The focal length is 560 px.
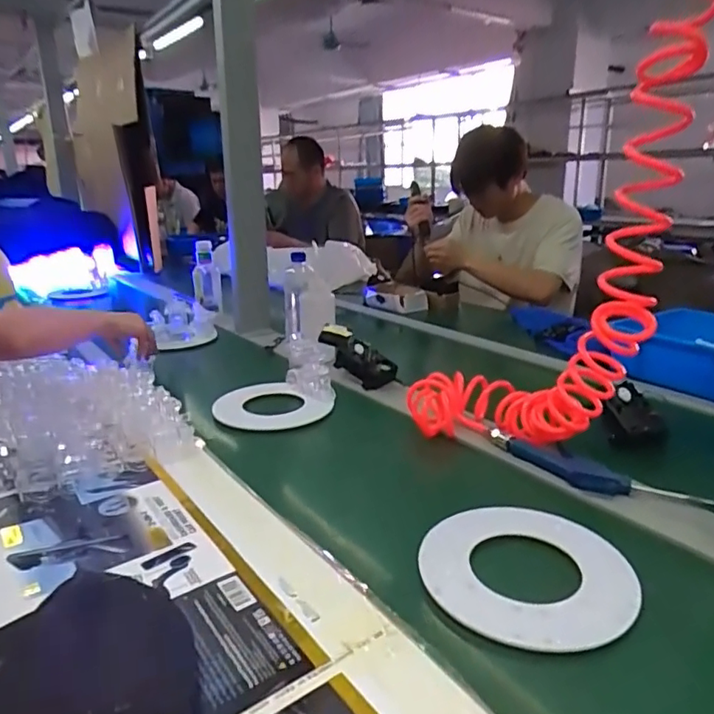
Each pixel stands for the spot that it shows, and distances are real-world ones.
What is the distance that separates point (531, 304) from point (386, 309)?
0.420 metres

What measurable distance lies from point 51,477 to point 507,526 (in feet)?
1.736

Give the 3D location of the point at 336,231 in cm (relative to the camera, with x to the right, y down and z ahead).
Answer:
(-8.8, -54.4, 243.7)

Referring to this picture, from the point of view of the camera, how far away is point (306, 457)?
0.849 meters

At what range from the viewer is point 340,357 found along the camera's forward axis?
1.028m

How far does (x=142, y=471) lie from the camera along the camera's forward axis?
716 millimetres

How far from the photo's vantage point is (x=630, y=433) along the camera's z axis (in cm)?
76.7

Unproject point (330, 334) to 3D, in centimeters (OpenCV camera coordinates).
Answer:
(-5.0, -4.1, 103.0)

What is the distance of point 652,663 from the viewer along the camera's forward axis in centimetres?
51.4

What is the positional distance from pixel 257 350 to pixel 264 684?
0.913 meters

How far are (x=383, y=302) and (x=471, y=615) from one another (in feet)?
3.877

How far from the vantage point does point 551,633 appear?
0.452 meters

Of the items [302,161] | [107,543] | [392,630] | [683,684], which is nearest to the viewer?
[392,630]

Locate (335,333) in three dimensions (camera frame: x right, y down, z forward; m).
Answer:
(-0.039, -0.044, 1.037)

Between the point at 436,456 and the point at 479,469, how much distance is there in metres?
0.070

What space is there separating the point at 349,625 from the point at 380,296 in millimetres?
1221

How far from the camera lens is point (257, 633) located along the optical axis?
457mm

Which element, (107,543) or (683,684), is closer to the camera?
(683,684)

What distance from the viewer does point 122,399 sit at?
0.712 m

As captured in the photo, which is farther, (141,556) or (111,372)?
(111,372)

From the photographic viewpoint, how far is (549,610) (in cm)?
47.6

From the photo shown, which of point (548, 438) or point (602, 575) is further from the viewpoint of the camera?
point (548, 438)

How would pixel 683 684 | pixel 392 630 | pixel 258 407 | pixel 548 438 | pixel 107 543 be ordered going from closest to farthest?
pixel 392 630
pixel 683 684
pixel 107 543
pixel 548 438
pixel 258 407
